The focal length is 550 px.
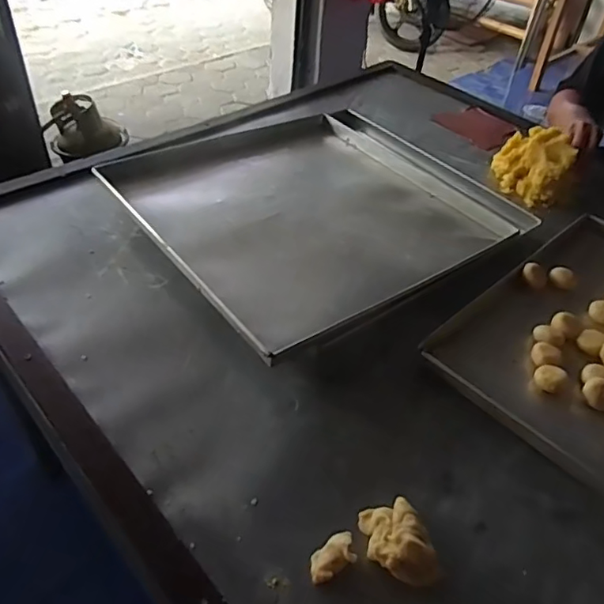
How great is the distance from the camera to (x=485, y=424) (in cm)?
66.5

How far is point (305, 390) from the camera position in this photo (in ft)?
2.163

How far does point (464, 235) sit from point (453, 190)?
148 mm

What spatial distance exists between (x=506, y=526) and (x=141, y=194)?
0.693 meters

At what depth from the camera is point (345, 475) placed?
1.984 feet

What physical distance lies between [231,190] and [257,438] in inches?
18.61

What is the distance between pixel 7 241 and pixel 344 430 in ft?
1.936

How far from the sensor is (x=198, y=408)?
651 millimetres

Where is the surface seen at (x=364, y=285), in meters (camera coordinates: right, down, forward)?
(0.090, -0.024, 0.785)

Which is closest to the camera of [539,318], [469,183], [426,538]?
[426,538]

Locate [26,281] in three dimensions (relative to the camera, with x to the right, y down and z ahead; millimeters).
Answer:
(-389, -30, 774)

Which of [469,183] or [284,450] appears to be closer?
[284,450]

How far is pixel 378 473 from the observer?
0.609 metres

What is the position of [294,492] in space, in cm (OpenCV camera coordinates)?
(-0.8, 20.6, 59.3)

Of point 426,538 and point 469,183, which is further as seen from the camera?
point 469,183

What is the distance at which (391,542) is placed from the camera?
0.525m

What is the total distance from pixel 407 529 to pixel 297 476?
13.5 cm

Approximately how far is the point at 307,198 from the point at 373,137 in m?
0.267

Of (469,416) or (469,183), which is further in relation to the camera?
(469,183)

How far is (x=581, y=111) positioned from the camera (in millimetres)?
1138

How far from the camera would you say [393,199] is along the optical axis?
979 mm

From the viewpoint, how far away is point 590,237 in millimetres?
963

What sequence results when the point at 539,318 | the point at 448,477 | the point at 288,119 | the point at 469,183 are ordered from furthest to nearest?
the point at 288,119
the point at 469,183
the point at 539,318
the point at 448,477
